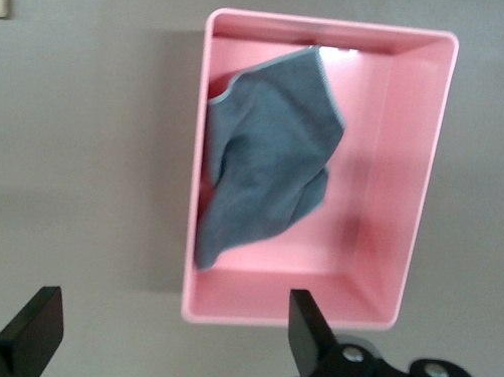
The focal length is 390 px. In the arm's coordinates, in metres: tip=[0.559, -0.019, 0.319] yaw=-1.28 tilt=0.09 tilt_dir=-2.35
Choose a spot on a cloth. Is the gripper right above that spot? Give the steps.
Cloth: pixel (275, 124)
Spot straight below the gripper: (181, 153)
Offset right in the image ≈ 0.112 m
Offset up in the image ≈ 0.035 m
Image right, in the arm's axes = (cos(yaw), sin(yaw)) = (cos(-1.28), sin(-1.28)) = (0.287, -0.958)
Image up, in the arm's axes = (-sin(yaw), cos(yaw)) = (0.958, 0.287)
Move = offset right × image right + offset up × image up = 0.112 × (0.287, -0.958) + 0.035 × (0.958, 0.287) = (0.066, -0.097) m
New position = tip + move = (0.559, -0.019) + (0.066, -0.097) = (0.625, -0.116) m
Distance to move = √(0.066² + (-0.097)²) = 0.117 m
Lined up (within 0.02 m)? 0.117 ≥ 0.02, so no
